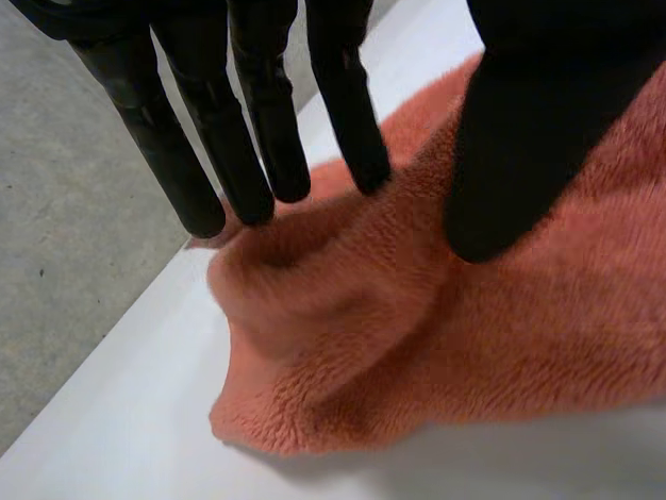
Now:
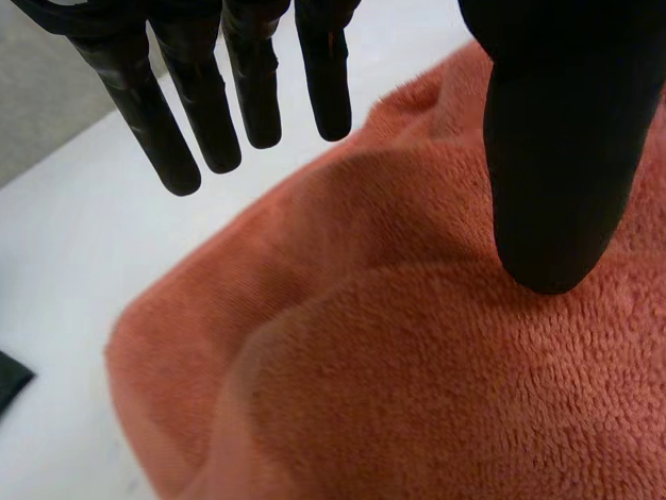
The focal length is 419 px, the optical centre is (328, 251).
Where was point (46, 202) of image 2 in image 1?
[113, 393]
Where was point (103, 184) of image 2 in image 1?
[183, 350]
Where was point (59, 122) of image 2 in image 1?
[119, 284]
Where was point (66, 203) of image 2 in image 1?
[138, 391]
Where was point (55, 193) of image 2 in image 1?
[124, 376]
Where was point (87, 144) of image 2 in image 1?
[154, 299]
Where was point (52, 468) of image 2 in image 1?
out of view
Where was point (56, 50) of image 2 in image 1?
[106, 205]
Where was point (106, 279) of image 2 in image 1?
out of view
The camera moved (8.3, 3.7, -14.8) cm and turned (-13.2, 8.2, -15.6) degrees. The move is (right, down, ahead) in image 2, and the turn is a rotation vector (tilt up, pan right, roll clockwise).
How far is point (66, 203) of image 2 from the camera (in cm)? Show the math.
Same point in image 1: (138, 391)
Lens distortion: small
Corrected for the turn = (138, 391) rotated by (13.2, -8.2, 15.6) degrees = (49, 232)
Parallax in y = 232 - 203 = 29 px
Pixels from centre = 232 - 251 = -19 px
Depth = (focal length * move down - pixels from centre * move ahead) / parallax = (419 * 3.7 - (-19) * (-14.8)) / 29 = (1550.3 - 281.2) / 29 = 1269.1 / 29 = 43.8 cm
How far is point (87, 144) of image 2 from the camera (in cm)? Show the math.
Same point in image 1: (154, 299)
Lens distortion: small
Corrected for the turn = (154, 299) rotated by (13.2, -8.2, 15.6) degrees = (83, 141)
Parallax in x = 83 - 87 = -4 px, too small to triangulate
Depth: about 56.7 cm
